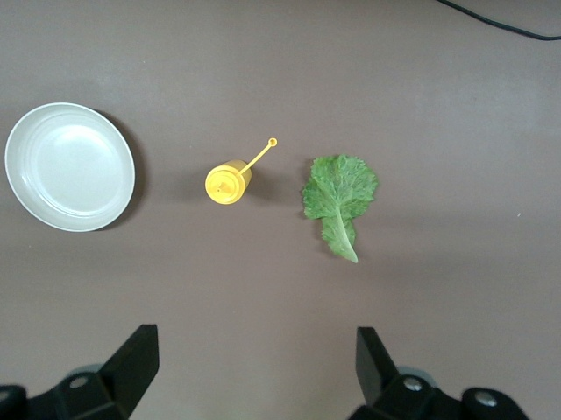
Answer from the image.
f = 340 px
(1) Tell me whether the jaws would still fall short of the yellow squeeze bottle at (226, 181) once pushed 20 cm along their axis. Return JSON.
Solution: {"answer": true}
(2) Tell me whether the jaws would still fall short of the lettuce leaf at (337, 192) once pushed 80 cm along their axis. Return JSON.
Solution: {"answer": false}
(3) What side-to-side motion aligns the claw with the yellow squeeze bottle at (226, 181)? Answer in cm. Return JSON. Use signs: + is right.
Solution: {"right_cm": -5.2}
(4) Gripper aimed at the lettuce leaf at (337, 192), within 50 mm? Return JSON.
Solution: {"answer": false}
